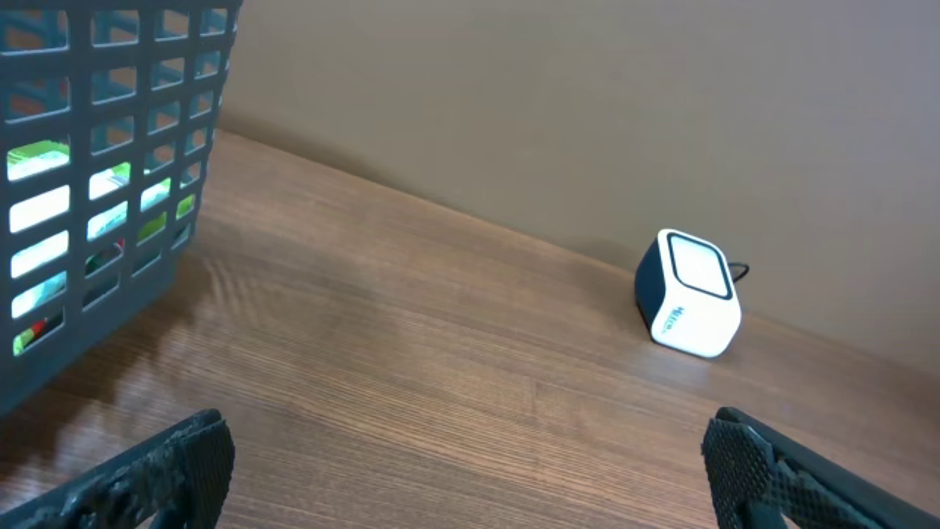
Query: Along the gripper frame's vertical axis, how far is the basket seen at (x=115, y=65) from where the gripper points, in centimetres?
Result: 6.1 up
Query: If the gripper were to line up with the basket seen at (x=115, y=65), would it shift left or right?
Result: left
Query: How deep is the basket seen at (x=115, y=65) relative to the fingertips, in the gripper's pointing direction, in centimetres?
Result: 13.5
